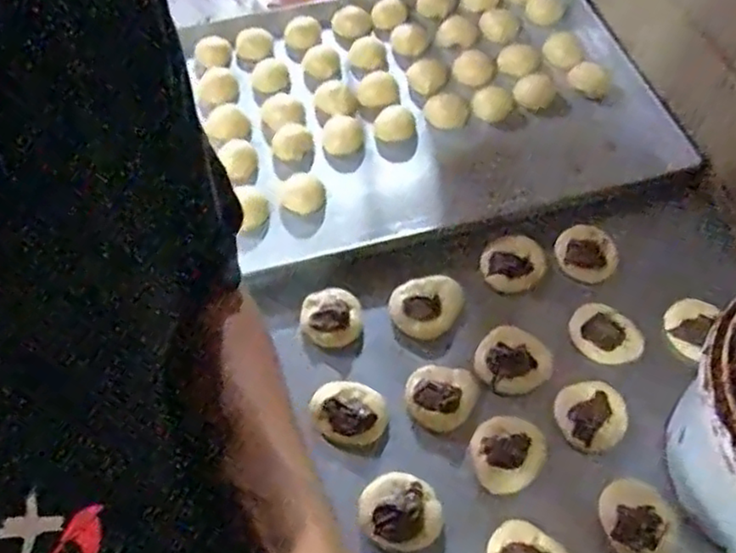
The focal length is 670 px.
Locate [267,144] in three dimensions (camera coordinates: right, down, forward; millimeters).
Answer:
(-133, -174, 881)

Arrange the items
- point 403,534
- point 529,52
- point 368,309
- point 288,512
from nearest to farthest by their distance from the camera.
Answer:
point 288,512 → point 403,534 → point 368,309 → point 529,52

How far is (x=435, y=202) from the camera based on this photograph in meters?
0.80

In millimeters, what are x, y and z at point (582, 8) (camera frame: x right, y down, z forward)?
(313, -390, 970)

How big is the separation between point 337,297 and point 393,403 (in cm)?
12.9

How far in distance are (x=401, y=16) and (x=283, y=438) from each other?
79.1cm

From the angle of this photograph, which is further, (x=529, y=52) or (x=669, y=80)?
(x=529, y=52)

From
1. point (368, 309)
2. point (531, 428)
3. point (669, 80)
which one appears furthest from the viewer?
point (669, 80)

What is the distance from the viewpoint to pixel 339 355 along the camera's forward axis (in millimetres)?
705

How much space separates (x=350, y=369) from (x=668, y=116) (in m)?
0.51

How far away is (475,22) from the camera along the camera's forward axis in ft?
3.22

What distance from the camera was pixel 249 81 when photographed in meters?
0.94

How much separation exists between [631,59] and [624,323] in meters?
0.40

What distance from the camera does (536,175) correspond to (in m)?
0.83

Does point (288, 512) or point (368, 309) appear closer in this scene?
point (288, 512)

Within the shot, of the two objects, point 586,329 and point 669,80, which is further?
point 669,80

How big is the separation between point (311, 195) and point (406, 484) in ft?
1.21

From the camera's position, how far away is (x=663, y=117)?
83.2 centimetres

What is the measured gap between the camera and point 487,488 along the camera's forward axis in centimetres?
61.4

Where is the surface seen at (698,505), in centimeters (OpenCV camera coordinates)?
(29.1, 20.2, 59.0)

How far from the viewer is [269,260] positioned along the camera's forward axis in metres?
0.77

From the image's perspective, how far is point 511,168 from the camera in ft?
2.74

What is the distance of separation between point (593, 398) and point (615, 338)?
0.233 feet
